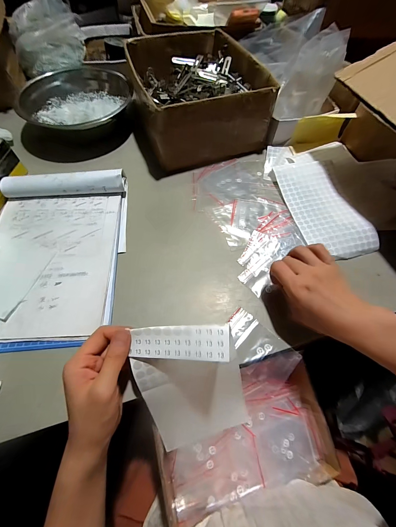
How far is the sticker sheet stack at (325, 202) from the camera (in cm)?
44.9
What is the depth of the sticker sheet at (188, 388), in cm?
29.5
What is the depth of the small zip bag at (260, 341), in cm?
33.1
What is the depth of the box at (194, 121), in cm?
53.1
